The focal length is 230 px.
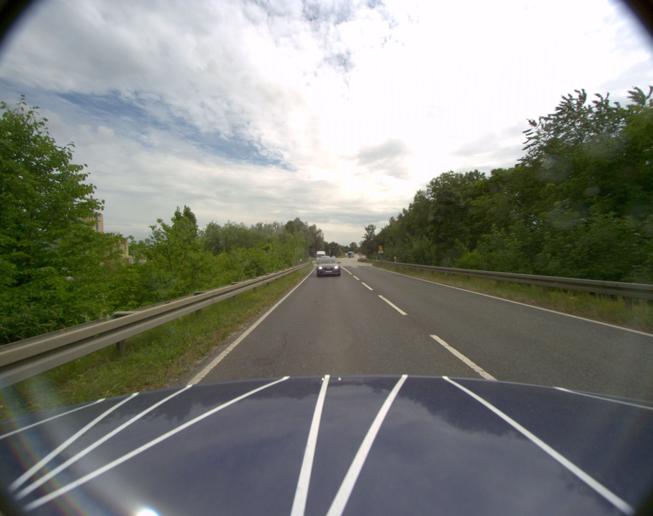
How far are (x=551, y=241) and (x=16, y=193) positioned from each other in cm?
1500

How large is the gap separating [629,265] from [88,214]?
15149 mm

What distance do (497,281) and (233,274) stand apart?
40.3 ft

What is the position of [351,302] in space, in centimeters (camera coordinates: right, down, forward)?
(86, 150, 823)

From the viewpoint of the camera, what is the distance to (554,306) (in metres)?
6.20

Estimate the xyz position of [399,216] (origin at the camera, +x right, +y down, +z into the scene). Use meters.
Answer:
(16.46, -10.04, 52.77)

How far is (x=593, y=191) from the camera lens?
419 inches

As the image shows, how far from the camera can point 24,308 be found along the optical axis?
3.55 meters

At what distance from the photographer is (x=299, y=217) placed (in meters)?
76.7

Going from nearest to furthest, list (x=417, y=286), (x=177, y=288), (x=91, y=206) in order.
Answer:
(x=91, y=206), (x=177, y=288), (x=417, y=286)

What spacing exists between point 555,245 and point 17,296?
16882mm

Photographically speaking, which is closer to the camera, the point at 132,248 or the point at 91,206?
the point at 91,206

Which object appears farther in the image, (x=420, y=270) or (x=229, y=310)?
(x=420, y=270)

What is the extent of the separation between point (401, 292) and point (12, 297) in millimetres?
10684

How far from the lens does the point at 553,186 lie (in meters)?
12.8

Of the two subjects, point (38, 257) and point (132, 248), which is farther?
point (132, 248)

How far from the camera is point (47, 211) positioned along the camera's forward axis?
4.10m

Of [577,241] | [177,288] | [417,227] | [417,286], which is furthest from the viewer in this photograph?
[417,227]

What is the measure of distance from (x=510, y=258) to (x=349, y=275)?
1064cm

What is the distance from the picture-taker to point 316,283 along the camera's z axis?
47.4ft

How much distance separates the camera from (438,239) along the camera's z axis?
1765cm

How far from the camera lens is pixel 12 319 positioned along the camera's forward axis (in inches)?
131

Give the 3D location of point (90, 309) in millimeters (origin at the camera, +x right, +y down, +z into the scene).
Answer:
(-4430, 906, 4280)
